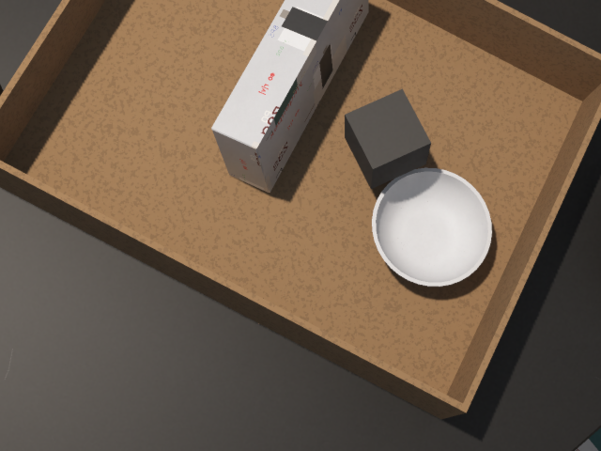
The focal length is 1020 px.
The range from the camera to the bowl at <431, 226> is 821 mm.
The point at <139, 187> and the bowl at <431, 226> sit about 234 mm from each other.
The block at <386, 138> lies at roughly 759 mm from the camera.
